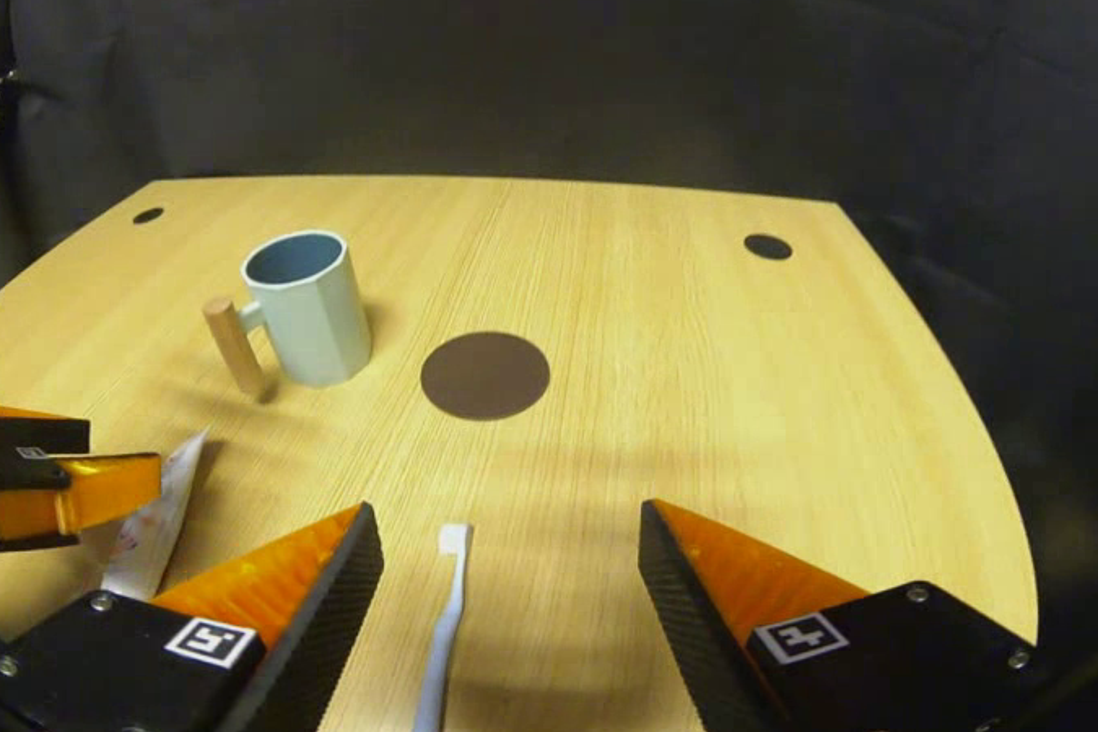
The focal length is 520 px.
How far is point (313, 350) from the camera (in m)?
0.313
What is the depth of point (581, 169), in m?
0.618
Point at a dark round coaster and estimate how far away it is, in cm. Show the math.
Pixel: (488, 368)
Opposite edges: (422, 375), (549, 375)
Span in the image = 549 - 422 = 127 px
Real span ~ 8.3 cm
Depth = focal length * real span / span in the image = 520 * 8.3 / 127 = 34.0 cm
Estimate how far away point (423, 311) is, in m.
0.402
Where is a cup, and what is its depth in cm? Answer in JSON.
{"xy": [285, 291], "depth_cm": 28.5}
